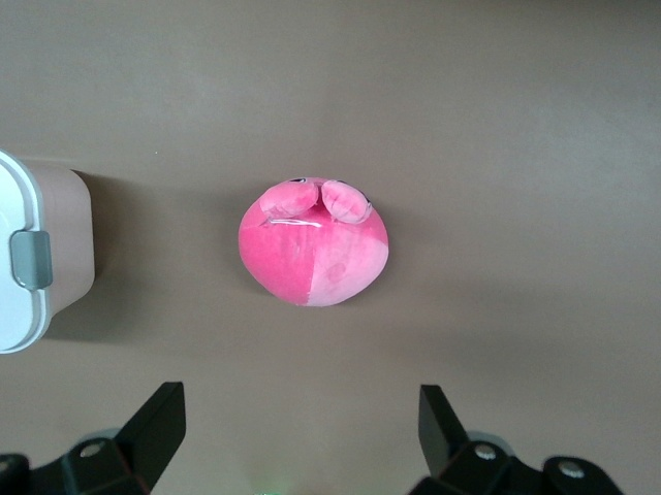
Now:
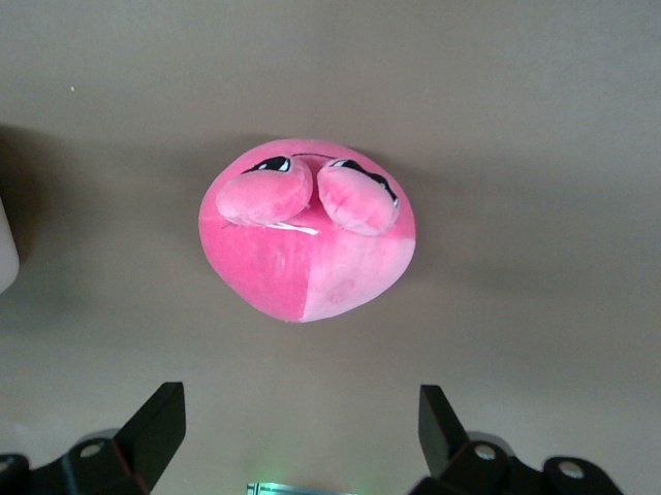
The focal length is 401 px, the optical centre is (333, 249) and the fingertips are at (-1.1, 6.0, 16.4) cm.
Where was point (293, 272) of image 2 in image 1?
[304, 255]
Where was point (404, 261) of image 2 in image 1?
[381, 260]
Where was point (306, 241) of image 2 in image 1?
[313, 233]
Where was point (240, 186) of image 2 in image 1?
[276, 189]
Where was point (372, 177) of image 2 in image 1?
[354, 188]
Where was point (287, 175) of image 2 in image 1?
[304, 183]
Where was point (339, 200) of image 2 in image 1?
[334, 197]
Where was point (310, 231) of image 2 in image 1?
[316, 225]
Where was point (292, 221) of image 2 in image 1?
[305, 218]
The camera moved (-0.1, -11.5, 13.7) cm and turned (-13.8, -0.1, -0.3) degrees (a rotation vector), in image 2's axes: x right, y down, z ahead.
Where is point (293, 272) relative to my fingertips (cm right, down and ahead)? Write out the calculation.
In image 1: (304, 255)
Lens distortion: small
With the camera's turn undone = (304, 255) rotated by (13.8, 0.1, 0.3) degrees = (304, 157)
Parallax in y = 157 - 272 = -115 px
Pixels from centre = 157 - 249 = -92 px
Depth = (focal length · move down - pixels from centre · move ahead) / parallax = (401 · (-11.5) - (-92) · 13.7) / (-115) = (-4611.5 - (-1260.4)) / (-115) = -3351.1 / (-115) = 29.1 cm
Right of the camera = (x - centre x) · depth / focal length = (293 - 333) · 29.1 / 401 = -2.9 cm
Down from the camera = (y - centre y) · depth / focal length = (272 - 249) · 29.1 / 401 = 1.7 cm
Offset = (right, down, depth) - fingertips = (-2.9, 1.7, 29.1) - (-1.1, 6.0, 16.4) = (-1.8, -4.3, 12.7) cm
Is that point where the fingertips would close? no
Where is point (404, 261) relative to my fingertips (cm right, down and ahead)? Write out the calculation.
In image 1: (381, 260)
Lens distortion: small
With the camera's turn undone = (381, 260) rotated by (13.8, 0.1, 0.3) degrees = (383, 162)
Parallax in y = 162 - 261 = -99 px
Pixels from centre = 162 - 249 = -87 px
Depth = (focal length · move down - pixels from centre · move ahead) / parallax = (401 · (-11.5) - (-87) · 13.7) / (-99) = (-4611.5 - (-1191.9)) / (-99) = -3419.6 / (-99) = 34.5 cm
Right of the camera = (x - centre x) · depth / focal length = (404 - 333) · 34.5 / 401 = 6.1 cm
Down from the camera = (y - centre y) · depth / focal length = (261 - 249) · 34.5 / 401 = 1.0 cm
Offset = (right, down, depth) - fingertips = (6.1, 1.0, 34.5) - (-1.1, 6.0, 16.4) = (7.2, -5.0, 18.1) cm
Is that point where the fingertips would close? no
